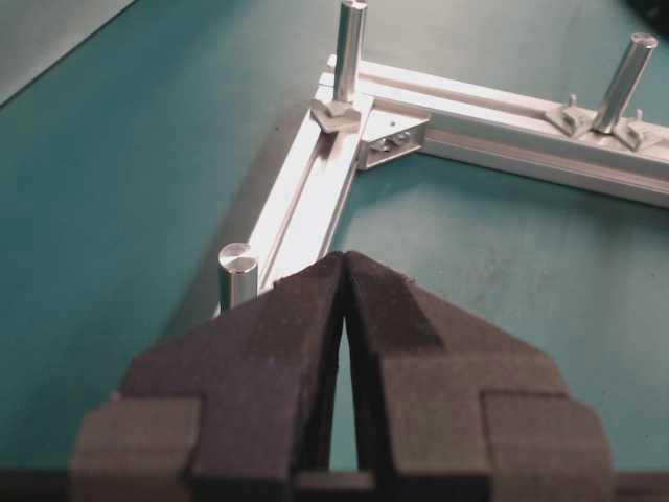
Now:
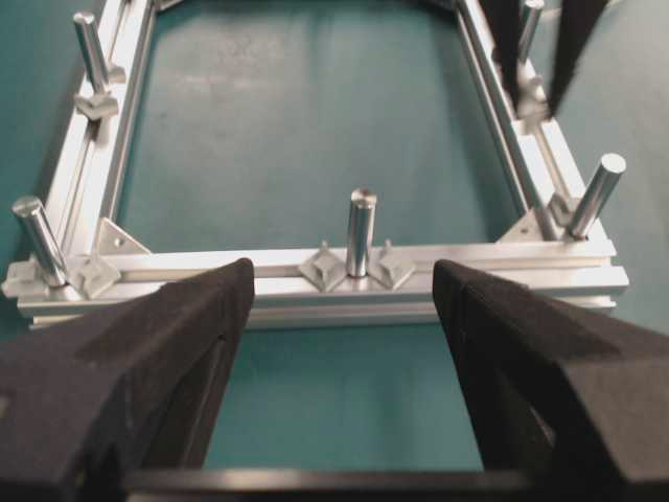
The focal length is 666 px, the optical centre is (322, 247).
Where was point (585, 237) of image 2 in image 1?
out of view
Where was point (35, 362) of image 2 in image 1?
on the gripper
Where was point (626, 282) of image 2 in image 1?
out of view
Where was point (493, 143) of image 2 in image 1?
out of view
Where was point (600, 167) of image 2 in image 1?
out of view
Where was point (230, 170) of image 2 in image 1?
out of view
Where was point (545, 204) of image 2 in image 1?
out of view
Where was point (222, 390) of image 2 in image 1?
on the gripper
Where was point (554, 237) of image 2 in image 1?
out of view
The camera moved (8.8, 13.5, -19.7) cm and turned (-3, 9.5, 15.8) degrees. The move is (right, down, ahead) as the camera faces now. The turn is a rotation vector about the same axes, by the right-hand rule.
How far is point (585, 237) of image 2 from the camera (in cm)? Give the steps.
In image 1: out of view, so can't triangulate
Estimated depth ~ 35.8 cm
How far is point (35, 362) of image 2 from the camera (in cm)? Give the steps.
In image 1: it moves with the camera, so can't triangulate
Estimated depth ~ 9.2 cm
